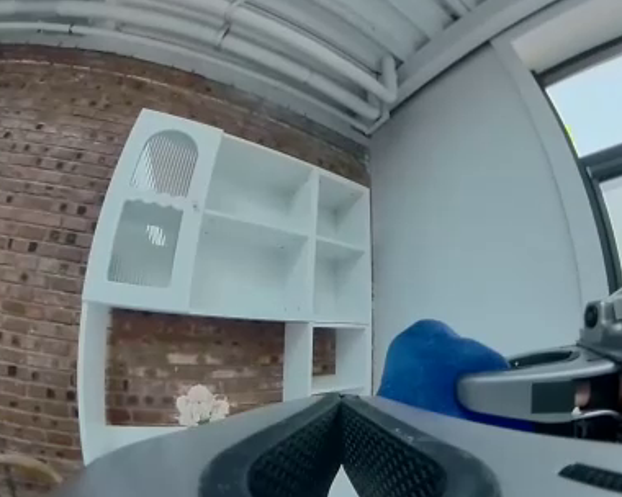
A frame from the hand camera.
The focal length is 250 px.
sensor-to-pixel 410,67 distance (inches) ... 52.2
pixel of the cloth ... 436,363
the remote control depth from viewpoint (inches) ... Not found
